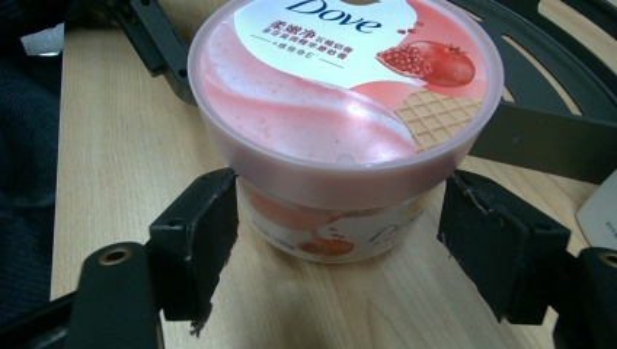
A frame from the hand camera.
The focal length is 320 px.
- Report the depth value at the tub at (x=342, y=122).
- 7.3 centimeters.
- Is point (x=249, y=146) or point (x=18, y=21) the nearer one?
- Point (x=249, y=146).
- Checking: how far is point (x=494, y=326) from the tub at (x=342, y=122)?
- 12.0 centimeters.
